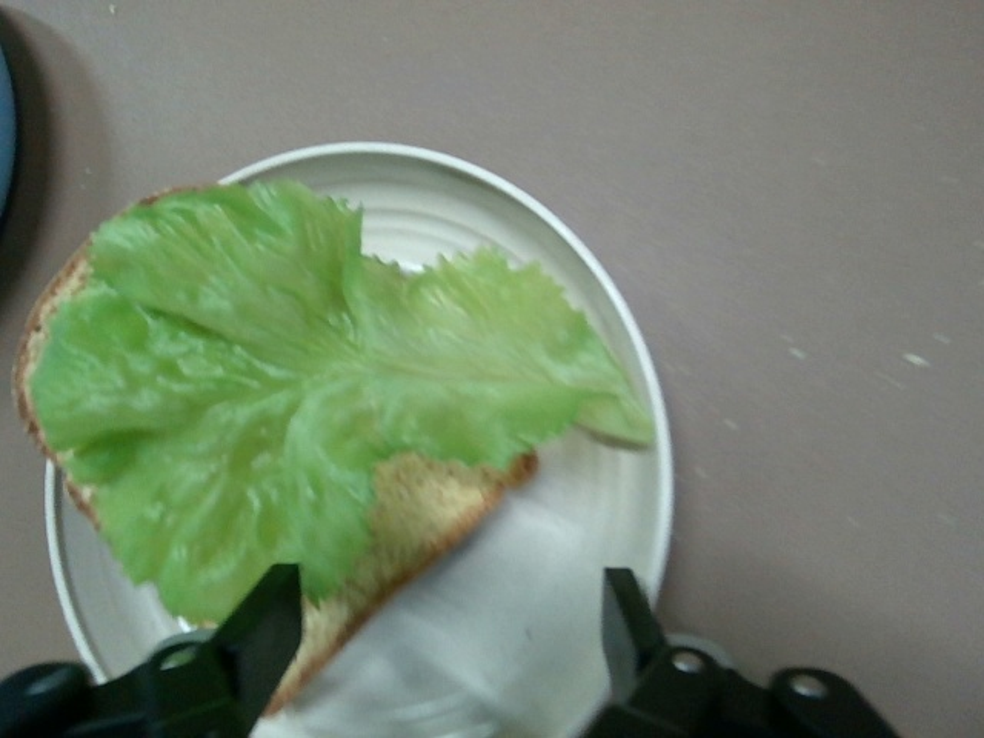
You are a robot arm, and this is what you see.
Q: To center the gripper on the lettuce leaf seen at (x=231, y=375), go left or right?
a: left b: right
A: a
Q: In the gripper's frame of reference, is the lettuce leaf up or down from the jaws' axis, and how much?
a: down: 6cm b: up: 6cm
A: b
